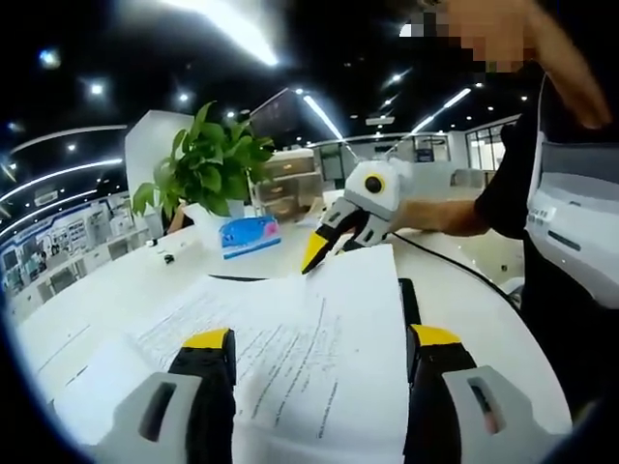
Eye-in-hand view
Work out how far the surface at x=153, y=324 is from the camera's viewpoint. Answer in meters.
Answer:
approximately 0.180 meters
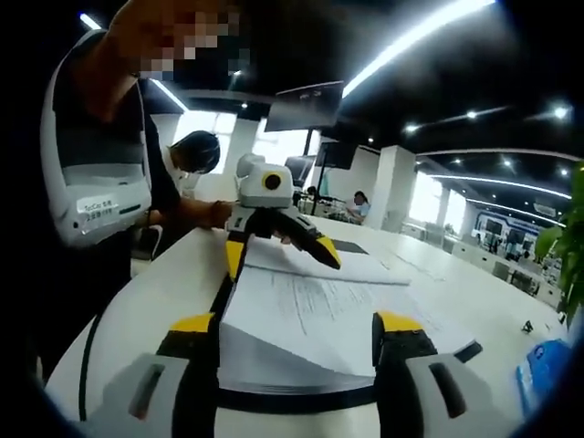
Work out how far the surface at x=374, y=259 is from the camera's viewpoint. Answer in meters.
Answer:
approximately 0.455 meters
